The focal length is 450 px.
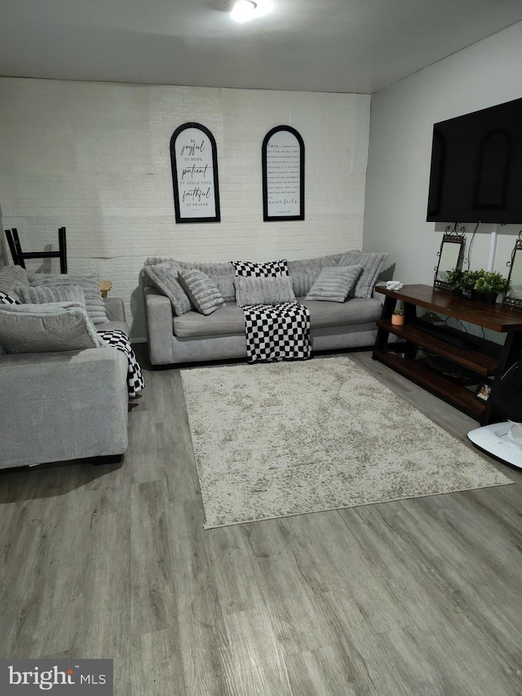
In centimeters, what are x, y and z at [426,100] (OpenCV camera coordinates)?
(144, -215, 393)

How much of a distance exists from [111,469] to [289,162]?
3712mm

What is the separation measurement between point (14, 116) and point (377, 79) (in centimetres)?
332

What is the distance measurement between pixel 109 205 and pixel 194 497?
3340 mm

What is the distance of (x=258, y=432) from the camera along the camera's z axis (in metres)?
2.76

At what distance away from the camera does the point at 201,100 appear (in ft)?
14.5

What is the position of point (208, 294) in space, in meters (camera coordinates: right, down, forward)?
(-0.47, -0.48, 4.06)

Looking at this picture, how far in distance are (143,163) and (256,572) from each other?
3.98 metres

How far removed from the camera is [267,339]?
13.1 ft

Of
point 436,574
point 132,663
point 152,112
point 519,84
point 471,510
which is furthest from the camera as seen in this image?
point 152,112

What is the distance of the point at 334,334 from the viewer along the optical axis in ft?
13.8

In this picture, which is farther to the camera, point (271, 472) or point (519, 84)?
point (519, 84)

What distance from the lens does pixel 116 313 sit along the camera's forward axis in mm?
3799

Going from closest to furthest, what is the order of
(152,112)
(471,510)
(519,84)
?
(471,510) → (519,84) → (152,112)

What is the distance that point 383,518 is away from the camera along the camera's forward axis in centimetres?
199

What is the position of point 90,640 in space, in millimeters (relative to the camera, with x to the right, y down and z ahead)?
(-536, 922, 1424)

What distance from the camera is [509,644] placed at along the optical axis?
1.41 m

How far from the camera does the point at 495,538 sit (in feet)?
6.11

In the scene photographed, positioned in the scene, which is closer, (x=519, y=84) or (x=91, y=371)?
(x=91, y=371)

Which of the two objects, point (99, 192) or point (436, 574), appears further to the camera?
point (99, 192)

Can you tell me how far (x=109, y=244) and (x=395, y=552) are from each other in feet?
12.8

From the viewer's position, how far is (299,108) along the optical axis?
4.68m

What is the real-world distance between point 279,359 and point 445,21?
270 cm
